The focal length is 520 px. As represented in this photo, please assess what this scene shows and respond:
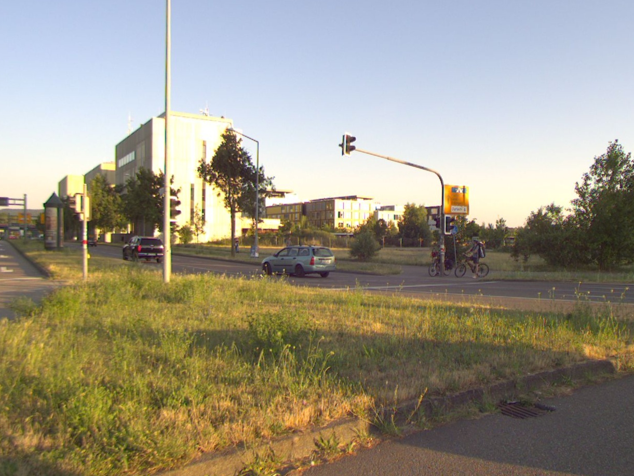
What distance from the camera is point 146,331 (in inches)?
292

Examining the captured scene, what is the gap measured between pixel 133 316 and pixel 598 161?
102ft

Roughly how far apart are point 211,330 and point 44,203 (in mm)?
46946

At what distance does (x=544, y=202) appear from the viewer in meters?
30.9

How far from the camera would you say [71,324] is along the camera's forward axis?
8.00m

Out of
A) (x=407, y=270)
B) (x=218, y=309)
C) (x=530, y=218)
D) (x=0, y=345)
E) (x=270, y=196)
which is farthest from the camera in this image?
(x=270, y=196)

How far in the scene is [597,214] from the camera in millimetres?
30243

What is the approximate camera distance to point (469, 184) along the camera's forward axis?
1059 inches

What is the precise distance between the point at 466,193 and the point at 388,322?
19808mm

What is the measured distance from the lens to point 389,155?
2411 centimetres

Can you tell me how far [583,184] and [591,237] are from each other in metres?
3.26

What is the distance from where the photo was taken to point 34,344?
6.17 m

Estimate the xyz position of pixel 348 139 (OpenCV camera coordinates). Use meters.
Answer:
(1.38, -4.07, 22.19)

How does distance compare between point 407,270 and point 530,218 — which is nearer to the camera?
point 407,270

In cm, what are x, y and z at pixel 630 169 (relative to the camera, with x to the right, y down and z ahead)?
(1877, -395, 2939)

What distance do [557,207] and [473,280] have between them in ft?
37.3

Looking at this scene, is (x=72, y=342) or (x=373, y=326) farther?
(x=373, y=326)

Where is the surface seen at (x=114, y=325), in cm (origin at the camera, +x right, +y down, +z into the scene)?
(-300, 126, 798)

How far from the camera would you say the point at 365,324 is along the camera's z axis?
8042 mm

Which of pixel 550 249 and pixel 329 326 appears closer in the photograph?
pixel 329 326

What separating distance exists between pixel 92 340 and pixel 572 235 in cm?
2910

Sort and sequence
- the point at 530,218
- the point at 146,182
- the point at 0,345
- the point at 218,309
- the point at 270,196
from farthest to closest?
the point at 146,182
the point at 270,196
the point at 530,218
the point at 218,309
the point at 0,345

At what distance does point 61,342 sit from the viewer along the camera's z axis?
659 centimetres
